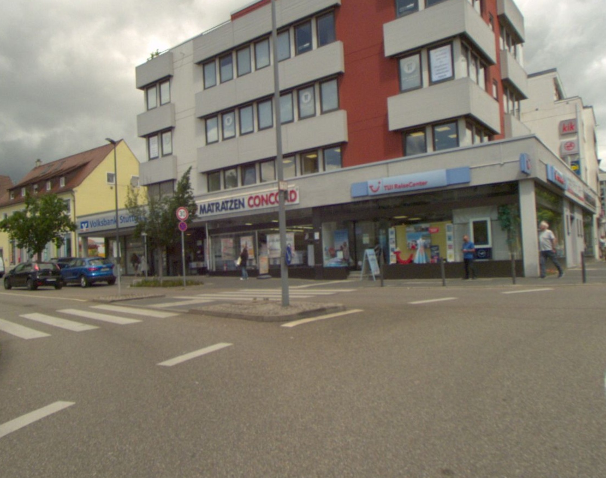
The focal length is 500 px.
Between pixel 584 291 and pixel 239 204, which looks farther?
pixel 239 204

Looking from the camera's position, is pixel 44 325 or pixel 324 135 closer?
pixel 44 325

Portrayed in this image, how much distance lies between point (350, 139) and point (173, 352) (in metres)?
20.1

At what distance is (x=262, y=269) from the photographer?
973 inches

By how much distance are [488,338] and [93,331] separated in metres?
7.63

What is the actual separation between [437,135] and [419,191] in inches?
174

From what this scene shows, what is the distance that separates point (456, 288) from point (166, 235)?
13.1 metres

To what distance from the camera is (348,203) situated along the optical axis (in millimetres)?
22556

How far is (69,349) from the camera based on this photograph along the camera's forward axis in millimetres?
8252

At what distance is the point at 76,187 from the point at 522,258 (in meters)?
37.4

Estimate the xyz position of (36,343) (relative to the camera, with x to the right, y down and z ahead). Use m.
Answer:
(-5.12, 2.00, 8.88)

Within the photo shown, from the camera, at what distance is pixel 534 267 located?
1870 cm

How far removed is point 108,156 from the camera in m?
46.1

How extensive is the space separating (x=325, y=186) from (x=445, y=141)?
28.2 feet

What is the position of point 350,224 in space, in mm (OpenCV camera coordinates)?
(2212, -745, 25965)

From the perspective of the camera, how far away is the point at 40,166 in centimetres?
5653

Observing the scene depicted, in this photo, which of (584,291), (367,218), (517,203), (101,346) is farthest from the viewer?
(367,218)

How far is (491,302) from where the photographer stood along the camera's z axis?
1287 cm

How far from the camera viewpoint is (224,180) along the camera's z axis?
1221 inches

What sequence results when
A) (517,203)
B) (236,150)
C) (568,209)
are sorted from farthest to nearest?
(236,150)
(568,209)
(517,203)

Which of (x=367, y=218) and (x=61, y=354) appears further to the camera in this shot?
(x=367, y=218)

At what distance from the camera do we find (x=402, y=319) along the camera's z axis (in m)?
10.5

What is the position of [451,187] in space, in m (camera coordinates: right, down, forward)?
(5.52, -1.95, 20.11)
